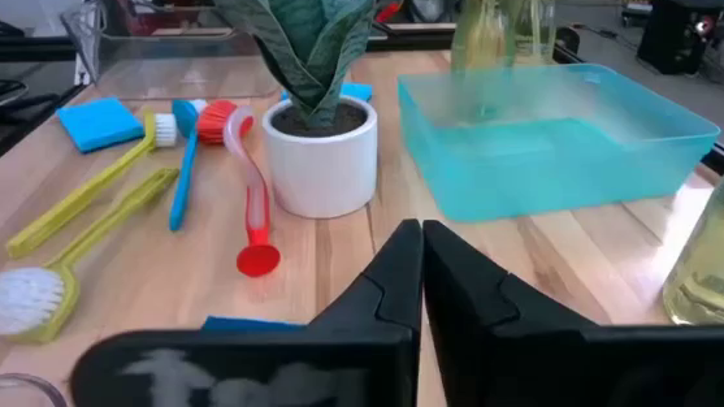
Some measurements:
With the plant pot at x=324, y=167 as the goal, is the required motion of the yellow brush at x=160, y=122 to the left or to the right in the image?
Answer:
right
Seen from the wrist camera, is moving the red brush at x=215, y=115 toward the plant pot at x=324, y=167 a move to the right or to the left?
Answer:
right
